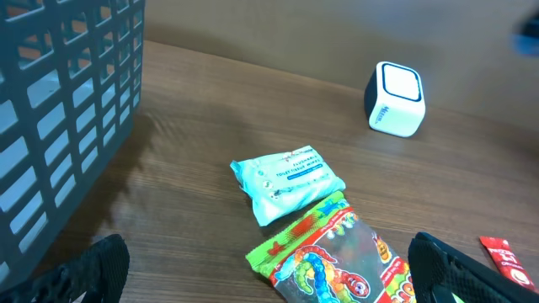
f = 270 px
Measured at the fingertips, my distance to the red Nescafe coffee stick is 37.7 cm.
